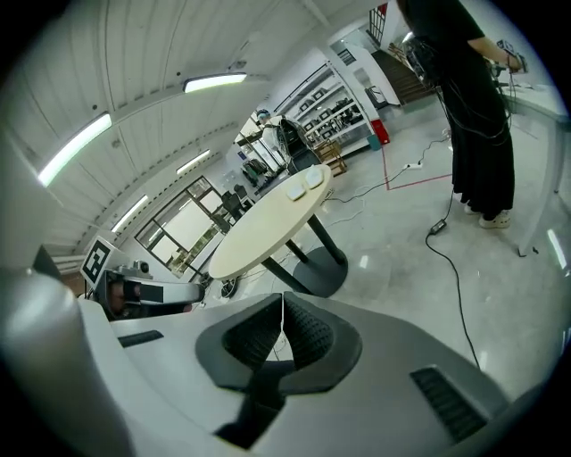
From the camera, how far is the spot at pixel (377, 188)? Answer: 141.0 cm
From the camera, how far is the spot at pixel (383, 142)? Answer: 206.3 cm
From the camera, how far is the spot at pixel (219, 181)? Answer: 492.9 cm
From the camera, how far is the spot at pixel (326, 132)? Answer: 270.3 cm
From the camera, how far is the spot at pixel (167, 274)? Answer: 366.0 cm
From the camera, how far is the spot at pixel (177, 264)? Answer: 400.7 cm
